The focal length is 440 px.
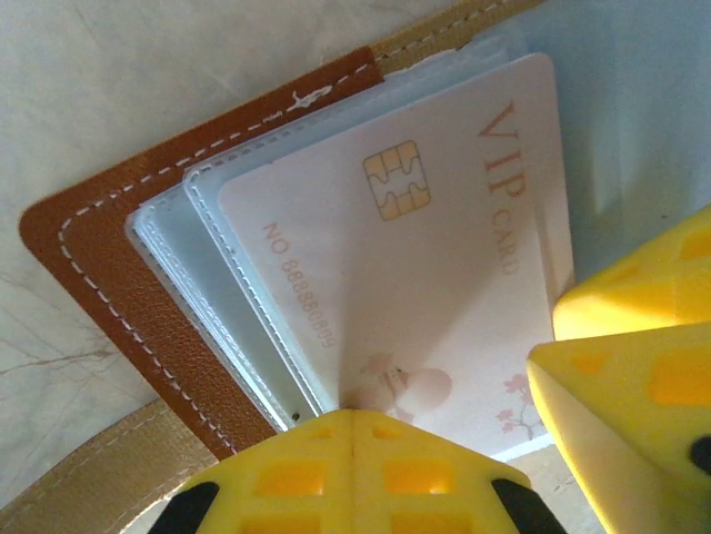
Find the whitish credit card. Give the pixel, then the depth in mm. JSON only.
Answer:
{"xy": [444, 256], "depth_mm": 77}

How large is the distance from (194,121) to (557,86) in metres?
0.060

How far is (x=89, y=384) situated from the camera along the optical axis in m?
0.080

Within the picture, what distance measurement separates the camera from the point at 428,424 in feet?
0.313

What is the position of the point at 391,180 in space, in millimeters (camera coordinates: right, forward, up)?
(7, 69, 14)

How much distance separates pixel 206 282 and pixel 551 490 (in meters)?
0.131

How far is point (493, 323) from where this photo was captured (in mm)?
86

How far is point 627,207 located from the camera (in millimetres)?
89

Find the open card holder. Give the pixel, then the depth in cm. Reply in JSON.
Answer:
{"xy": [112, 279], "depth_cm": 7.2}

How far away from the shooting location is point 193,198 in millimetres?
67

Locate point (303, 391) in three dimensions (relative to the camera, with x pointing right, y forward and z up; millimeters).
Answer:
(-9, 86, -24)

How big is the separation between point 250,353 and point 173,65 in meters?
0.049

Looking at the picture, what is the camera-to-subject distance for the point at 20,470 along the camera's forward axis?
0.274ft

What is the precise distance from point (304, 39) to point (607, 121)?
0.056 meters

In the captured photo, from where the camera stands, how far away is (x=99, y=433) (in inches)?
3.34

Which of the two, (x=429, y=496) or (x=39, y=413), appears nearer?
(x=429, y=496)

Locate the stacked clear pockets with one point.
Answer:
(200, 279)

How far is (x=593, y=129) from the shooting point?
3.10 inches
